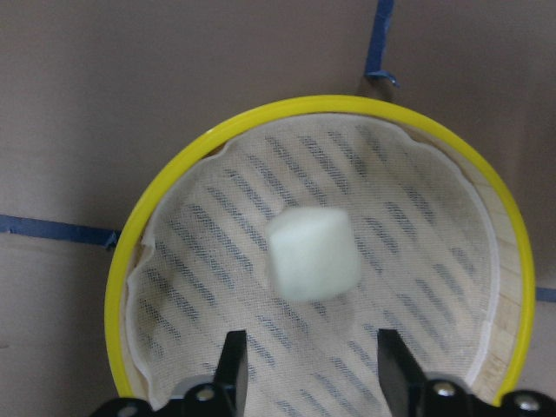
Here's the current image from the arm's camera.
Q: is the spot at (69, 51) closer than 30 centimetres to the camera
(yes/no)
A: yes
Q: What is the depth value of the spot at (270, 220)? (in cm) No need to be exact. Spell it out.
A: twenty-two centimetres
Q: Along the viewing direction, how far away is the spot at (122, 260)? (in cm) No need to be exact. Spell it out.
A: twenty centimetres
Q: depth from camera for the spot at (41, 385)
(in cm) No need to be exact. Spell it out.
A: twenty-five centimetres
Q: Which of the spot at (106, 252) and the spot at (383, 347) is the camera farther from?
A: the spot at (106, 252)
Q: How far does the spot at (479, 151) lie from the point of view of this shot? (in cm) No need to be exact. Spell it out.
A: twenty-six centimetres
